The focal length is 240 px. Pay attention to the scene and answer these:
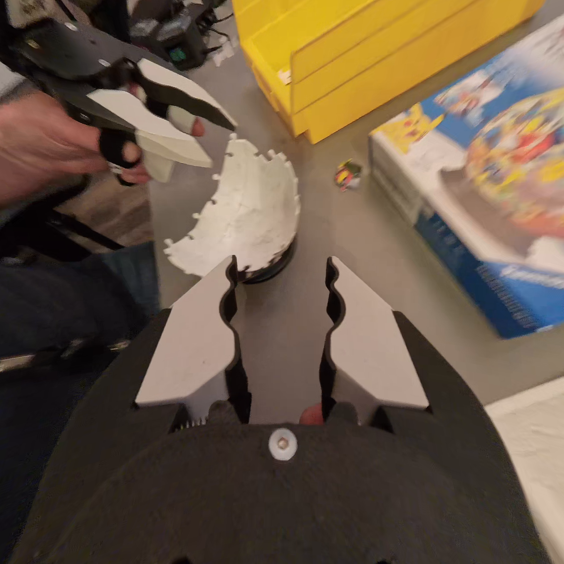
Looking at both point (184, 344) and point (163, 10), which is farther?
point (163, 10)

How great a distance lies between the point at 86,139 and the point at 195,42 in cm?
42.1

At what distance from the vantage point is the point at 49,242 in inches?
15.91

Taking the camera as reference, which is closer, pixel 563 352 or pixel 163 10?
pixel 563 352

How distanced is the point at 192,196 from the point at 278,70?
24.0 cm

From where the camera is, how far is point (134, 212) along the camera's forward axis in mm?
1517

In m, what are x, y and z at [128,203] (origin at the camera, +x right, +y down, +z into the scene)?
(-1.022, -0.524, 1.573)

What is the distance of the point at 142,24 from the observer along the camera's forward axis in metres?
0.52

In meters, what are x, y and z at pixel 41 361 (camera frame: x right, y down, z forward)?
(-0.191, 0.063, 0.188)

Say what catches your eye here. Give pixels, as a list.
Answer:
- dark round stand [268,271]

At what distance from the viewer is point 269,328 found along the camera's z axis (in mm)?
228

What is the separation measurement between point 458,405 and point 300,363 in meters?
0.15

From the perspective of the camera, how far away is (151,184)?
37.3 cm

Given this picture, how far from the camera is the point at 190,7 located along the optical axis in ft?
1.79

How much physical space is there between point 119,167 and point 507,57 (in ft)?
1.15

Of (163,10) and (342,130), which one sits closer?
(342,130)

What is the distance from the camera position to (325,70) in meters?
0.22

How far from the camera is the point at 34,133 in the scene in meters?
0.21
